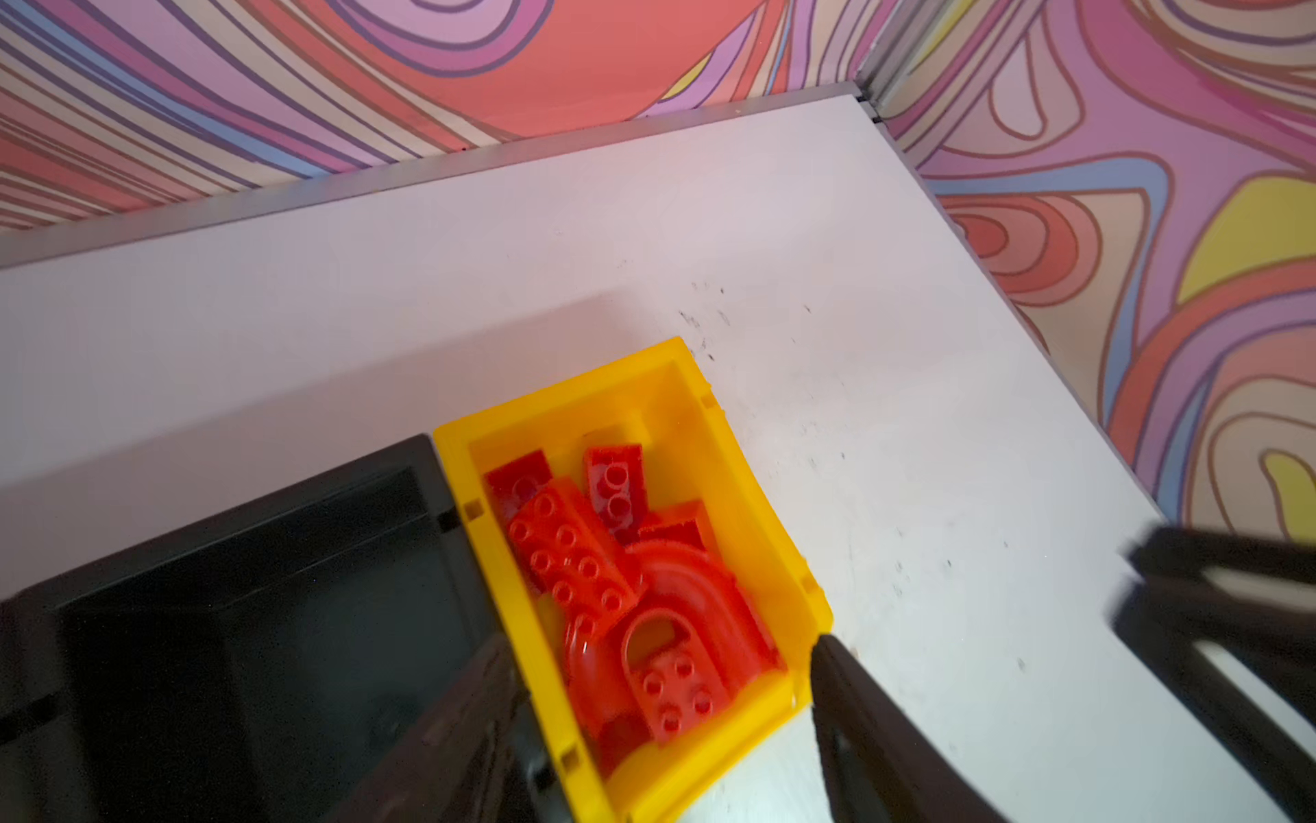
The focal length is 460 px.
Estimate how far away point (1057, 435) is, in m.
0.389
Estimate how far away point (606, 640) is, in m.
0.216
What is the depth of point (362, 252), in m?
0.287
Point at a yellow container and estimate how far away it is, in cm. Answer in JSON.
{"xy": [550, 418], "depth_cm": 21.1}
